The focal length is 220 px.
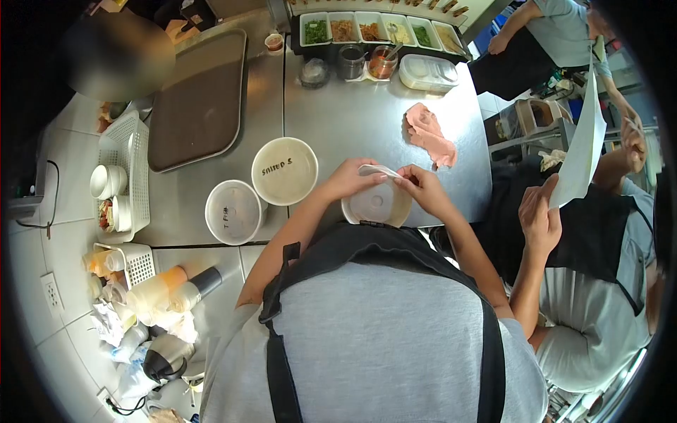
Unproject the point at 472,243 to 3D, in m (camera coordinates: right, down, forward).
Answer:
(0.227, 0.038, 0.321)

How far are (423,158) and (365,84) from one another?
261 millimetres

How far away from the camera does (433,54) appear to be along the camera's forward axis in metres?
0.40

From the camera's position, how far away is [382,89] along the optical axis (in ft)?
1.71

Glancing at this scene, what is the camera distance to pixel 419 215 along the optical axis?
1.643 ft

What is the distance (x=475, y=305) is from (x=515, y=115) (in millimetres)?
1363

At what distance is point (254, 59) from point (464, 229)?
67.6 centimetres

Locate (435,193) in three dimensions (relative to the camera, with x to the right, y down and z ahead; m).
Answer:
(0.165, -0.048, 0.347)

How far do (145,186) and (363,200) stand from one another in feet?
2.14

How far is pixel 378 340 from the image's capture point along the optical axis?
15.9 centimetres

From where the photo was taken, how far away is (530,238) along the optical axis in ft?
0.76

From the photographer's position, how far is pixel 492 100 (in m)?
1.31

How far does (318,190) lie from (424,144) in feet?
0.97

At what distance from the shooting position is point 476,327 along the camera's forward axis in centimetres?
15.3

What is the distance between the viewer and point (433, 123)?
452 mm

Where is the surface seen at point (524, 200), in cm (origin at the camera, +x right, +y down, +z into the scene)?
(28.8, -3.2, 24.7)

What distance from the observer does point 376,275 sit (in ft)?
0.68

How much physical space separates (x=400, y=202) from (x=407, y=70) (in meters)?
0.35
